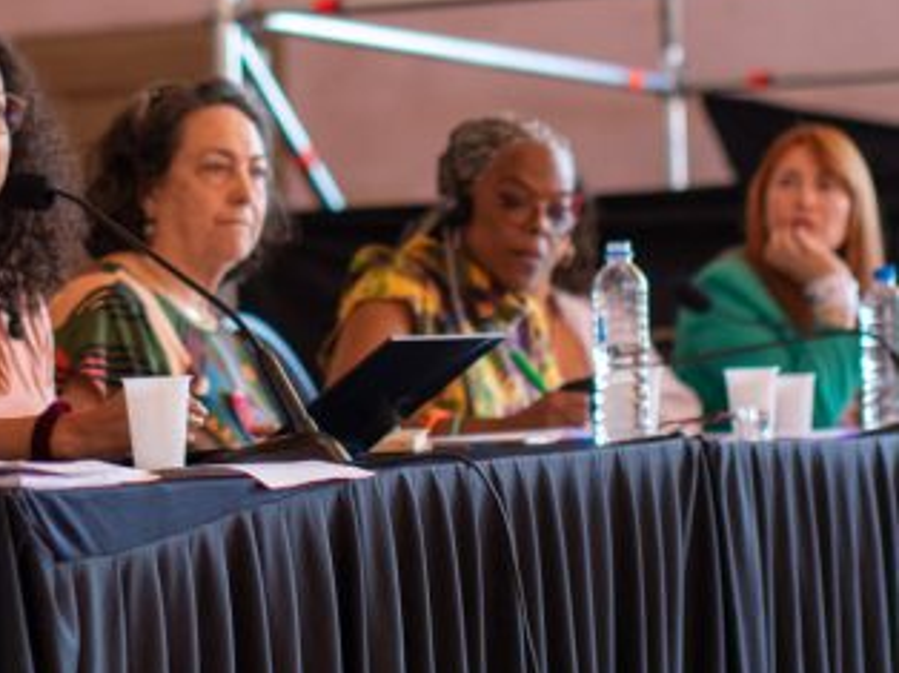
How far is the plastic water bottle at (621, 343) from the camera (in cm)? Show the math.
Edges: (624, 241), (627, 441)
True span ≈ 26.6 cm
Span in pixels = √((627 − 624)² + (441 − 241)²) = 200 px
Focal length ≈ 4510 px
Distance = focal length × true span / span in pixels = 4510 × 26.6 / 200 = 599.8 cm
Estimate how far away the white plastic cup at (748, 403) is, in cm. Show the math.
Edges: (751, 367), (751, 441)
True span ≈ 9.7 cm
Span in pixels = 441 − 367 = 74 px
Distance = focal length × true span / span in pixels = 4510 × 9.7 / 74 = 591.2 cm
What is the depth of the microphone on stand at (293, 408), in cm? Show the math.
Edges: (39, 173), (322, 459)
True span ≈ 38.2 cm
Span in pixels = √((322 − 39)² + (459 − 173)²) = 402 px
Distance = focal length × true span / span in pixels = 4510 × 38.2 / 402 = 428.6 cm
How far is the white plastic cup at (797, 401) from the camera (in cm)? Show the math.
Edges: (796, 372), (793, 437)
True span ≈ 8.9 cm
Span in pixels = √((796 − 793)² + (437 − 372)²) = 65 px
Distance = focal length × true span / span in pixels = 4510 × 8.9 / 65 = 617.5 cm
